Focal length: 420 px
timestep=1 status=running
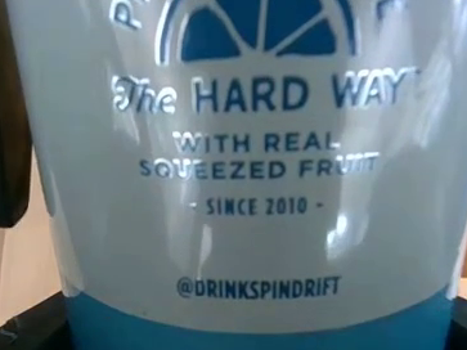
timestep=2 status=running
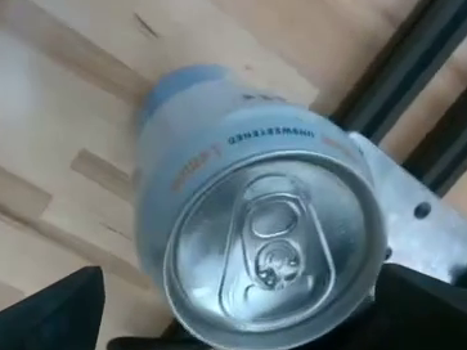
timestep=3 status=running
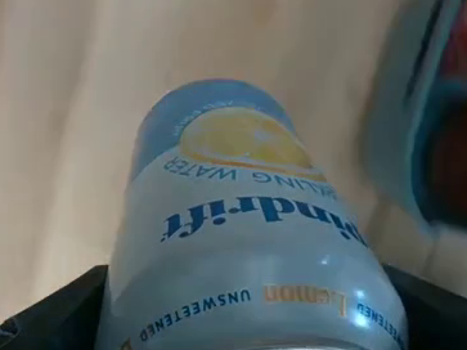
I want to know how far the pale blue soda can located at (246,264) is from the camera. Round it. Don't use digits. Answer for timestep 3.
seven centimetres

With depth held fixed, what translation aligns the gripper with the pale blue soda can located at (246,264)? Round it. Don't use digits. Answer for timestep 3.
left zero centimetres and up two centimetres

